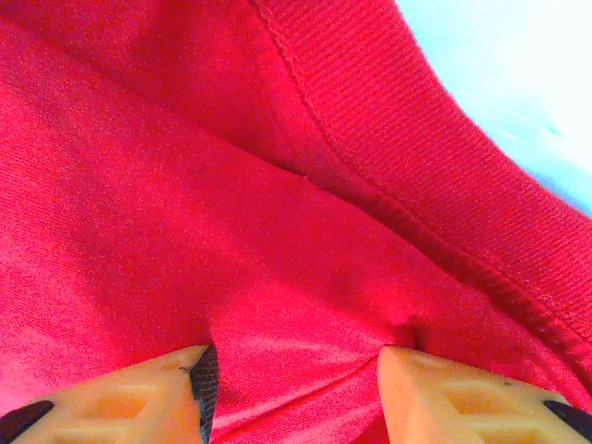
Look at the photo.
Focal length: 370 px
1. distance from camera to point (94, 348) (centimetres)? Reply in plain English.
The distance from the camera to point (94, 348) is 9.5 cm.
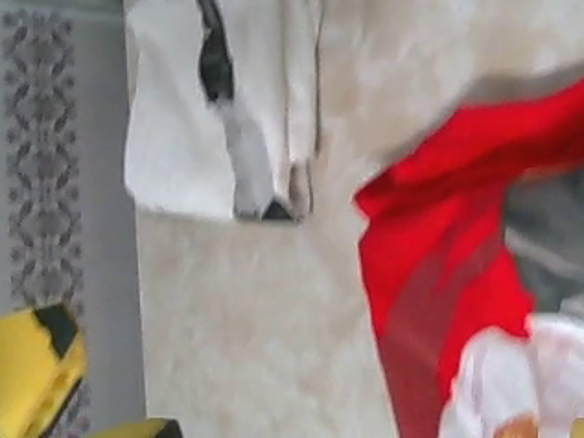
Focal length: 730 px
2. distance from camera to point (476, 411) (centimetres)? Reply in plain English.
The distance from the camera to point (476, 411) is 32.3 cm.
